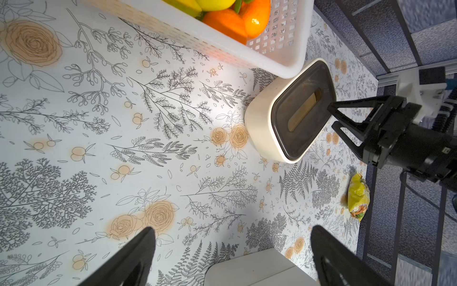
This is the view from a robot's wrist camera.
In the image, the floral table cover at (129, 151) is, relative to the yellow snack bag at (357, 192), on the left.
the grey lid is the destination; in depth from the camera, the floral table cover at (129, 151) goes farther
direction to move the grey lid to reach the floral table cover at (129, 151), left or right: left
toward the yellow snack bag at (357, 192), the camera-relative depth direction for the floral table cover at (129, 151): farther
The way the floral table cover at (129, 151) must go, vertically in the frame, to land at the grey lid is up.
